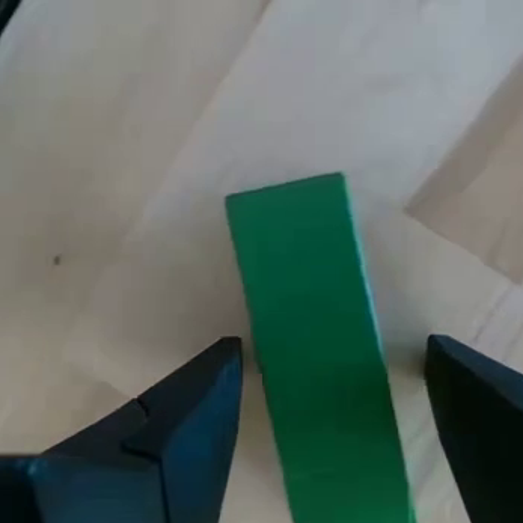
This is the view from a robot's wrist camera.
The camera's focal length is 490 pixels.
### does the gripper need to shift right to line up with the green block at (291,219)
no

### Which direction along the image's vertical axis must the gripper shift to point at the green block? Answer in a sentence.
Aiming the end effector at the green block requires, in the camera image, a move up.

